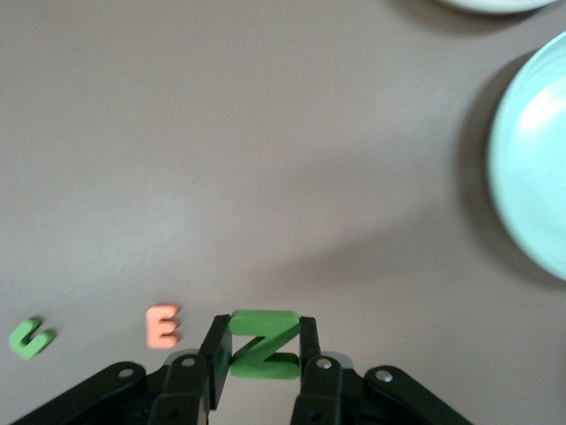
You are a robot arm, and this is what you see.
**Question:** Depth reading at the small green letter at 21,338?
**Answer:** roughly 25.4 centimetres

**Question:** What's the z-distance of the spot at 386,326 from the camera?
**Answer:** roughly 27.3 centimetres

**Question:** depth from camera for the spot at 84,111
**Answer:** roughly 25.5 centimetres

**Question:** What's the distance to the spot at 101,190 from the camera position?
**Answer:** roughly 25.8 centimetres

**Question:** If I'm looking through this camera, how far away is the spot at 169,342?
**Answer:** roughly 25.9 centimetres

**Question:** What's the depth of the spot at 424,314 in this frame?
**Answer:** roughly 27.4 centimetres

